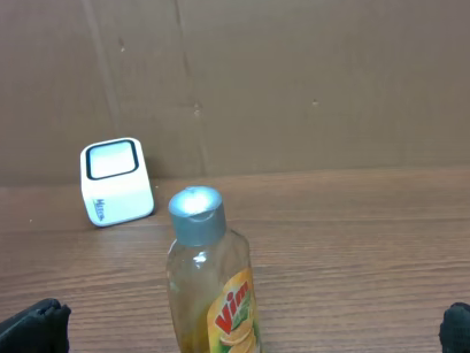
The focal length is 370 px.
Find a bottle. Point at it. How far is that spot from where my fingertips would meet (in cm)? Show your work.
Where the fingertips would meet: at (263, 320), depth ≈ 9.5 cm
Bottle: at (207, 267), depth ≈ 22.2 cm
Ahead = object depth − fingertip depth = 22.2 − 9.5 = 12.7 cm
Right of the fingertips ≈ -3.4 cm
Down from the fingertips ≈ 1.5 cm
Total distance = √(ahead² + right² + down²) = √(12.7² + (-3.4)² + 1.5²) = 13.2 cm
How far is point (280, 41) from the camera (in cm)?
54.9
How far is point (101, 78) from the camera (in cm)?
60.3
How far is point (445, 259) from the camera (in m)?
0.392
